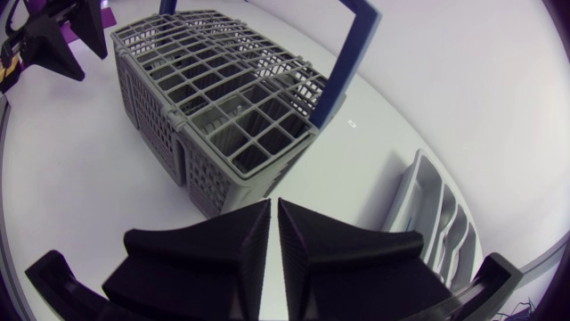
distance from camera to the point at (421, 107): 48.3 cm.
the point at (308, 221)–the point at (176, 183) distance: 17.4 cm.
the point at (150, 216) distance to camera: 16.7 cm.
